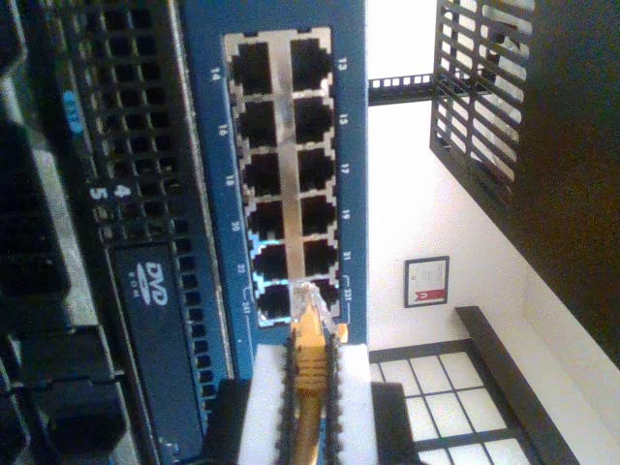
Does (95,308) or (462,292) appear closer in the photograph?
(95,308)

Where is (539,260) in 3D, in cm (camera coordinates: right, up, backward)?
(14.6, -2.0, -39.0)

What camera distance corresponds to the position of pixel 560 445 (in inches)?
150.19

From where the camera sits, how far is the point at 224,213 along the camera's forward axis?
156 mm

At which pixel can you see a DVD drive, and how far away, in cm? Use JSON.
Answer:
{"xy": [160, 292], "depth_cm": 15.3}

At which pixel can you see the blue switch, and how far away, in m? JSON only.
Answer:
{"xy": [222, 194], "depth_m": 0.153}

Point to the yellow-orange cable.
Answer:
(310, 363)

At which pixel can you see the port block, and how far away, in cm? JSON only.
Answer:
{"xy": [286, 174], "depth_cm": 15.4}

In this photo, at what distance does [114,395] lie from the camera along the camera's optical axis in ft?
0.549

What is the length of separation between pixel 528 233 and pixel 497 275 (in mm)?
4609

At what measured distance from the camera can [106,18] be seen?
4.85 inches

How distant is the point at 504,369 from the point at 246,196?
4.736 meters

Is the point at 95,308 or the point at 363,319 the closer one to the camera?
the point at 95,308

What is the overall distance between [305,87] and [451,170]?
1.396 feet

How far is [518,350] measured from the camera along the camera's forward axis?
15.348ft

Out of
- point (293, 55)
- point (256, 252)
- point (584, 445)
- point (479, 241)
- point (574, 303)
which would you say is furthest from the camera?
point (479, 241)

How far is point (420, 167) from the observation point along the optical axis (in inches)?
163.61

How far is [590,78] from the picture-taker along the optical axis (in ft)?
1.019

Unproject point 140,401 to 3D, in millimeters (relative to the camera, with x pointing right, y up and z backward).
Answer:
(-50, -49, -170)

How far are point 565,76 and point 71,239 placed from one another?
0.951 feet

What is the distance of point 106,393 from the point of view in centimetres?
16.7
